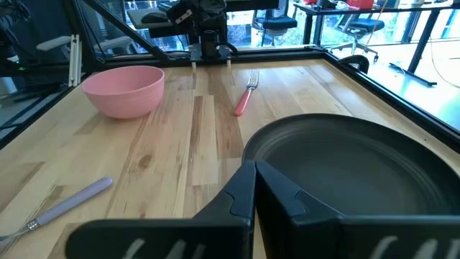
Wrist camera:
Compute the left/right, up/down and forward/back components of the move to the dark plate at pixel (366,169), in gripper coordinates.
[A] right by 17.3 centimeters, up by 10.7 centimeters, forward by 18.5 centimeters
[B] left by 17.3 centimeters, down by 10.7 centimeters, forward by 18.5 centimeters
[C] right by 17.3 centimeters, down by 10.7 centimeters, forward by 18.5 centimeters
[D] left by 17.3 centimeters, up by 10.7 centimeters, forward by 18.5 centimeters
[C] right by 17.3 centimeters, down by 10.7 centimeters, forward by 18.5 centimeters
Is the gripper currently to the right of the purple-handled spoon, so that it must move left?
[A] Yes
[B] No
[A] Yes
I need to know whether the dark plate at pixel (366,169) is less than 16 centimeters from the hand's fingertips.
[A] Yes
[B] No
[B] No
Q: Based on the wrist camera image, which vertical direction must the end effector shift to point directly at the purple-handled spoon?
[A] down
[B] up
[A] down
